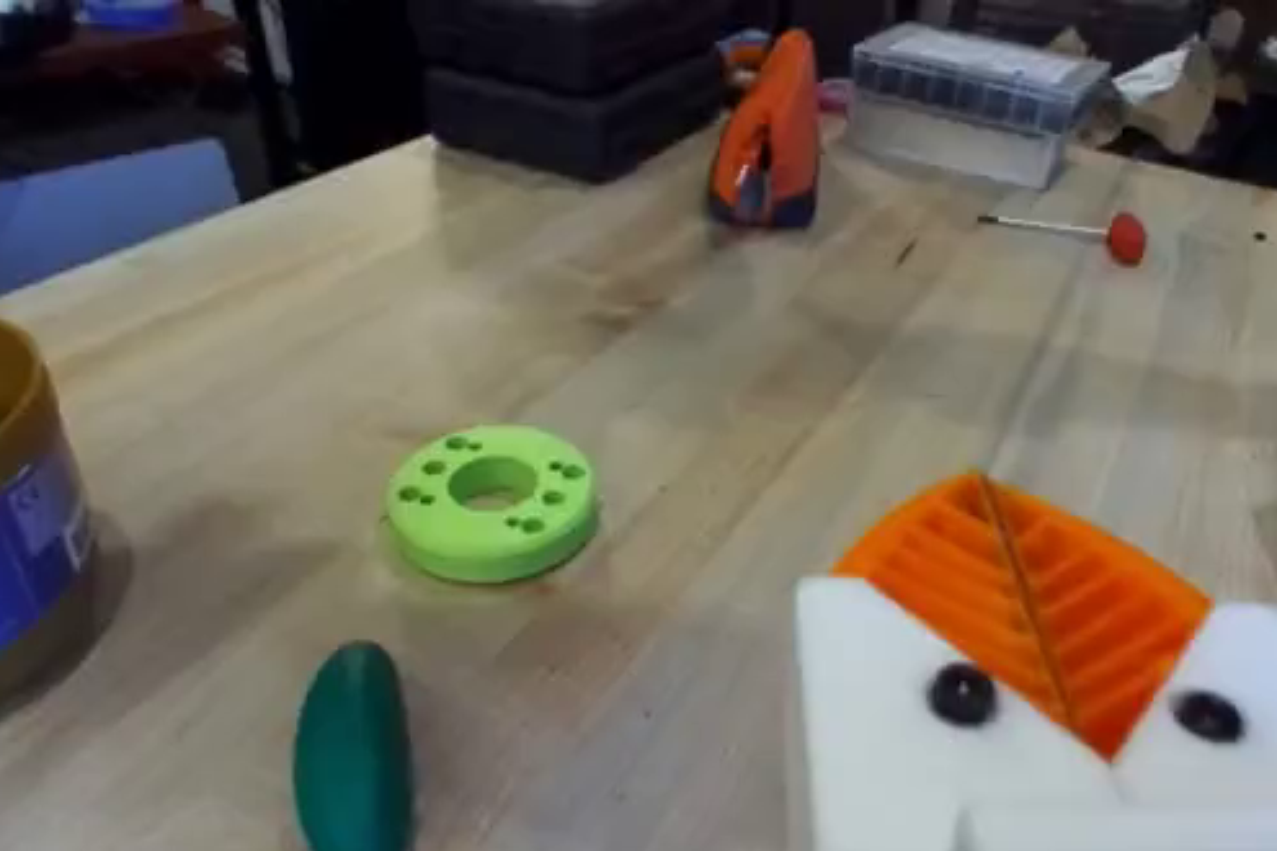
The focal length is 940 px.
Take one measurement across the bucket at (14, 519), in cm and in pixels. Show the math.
Actual size ~ 12.9 cm
Opposite edges: (15, 328), (15, 694)
Size in the image = 694 - 328 = 366 px
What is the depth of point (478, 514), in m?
0.393
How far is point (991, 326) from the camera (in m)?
0.604
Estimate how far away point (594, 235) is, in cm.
66.6
